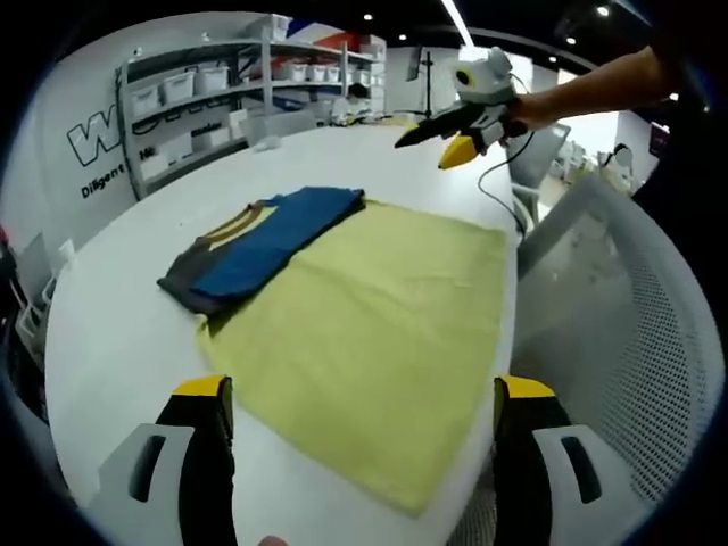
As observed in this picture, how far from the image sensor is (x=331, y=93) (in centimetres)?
333.7

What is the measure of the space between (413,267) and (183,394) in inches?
9.84

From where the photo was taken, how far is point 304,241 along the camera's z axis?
1.011 ft

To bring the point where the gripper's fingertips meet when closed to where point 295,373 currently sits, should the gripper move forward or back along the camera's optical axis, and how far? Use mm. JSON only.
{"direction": "forward", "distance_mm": 51}

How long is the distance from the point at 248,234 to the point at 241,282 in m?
0.114

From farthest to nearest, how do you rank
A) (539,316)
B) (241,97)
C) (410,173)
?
(241,97), (410,173), (539,316)

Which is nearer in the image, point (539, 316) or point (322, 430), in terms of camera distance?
point (322, 430)

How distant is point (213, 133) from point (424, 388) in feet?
8.342

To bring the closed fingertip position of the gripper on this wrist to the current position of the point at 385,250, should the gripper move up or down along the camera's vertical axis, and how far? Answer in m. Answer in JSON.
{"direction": "up", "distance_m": 0.078}

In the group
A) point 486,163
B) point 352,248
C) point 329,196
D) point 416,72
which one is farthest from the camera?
point 416,72

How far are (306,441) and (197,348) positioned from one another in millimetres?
142

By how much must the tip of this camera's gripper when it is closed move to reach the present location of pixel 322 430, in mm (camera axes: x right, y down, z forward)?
(-30, 61, 17)

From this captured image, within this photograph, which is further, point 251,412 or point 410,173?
point 410,173

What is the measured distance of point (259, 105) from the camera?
2.311 m

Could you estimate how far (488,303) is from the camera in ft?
0.763

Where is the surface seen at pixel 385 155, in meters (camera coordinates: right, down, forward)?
(0.050, -0.371, 0.702)

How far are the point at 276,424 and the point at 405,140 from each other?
35.5 centimetres

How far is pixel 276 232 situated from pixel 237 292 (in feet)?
0.428

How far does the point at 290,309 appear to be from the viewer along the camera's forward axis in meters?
0.226

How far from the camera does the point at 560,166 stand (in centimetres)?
349.7

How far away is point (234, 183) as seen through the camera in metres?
0.554

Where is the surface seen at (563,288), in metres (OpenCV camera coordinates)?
(0.216, 0.018, 0.204)

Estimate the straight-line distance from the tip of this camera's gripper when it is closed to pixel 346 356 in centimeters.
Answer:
7.0

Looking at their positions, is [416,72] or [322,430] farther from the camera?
[416,72]

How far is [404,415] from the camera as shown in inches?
5.93

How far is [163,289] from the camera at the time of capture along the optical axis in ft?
0.803

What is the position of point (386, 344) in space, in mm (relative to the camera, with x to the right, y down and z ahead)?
(15, 61, 199)
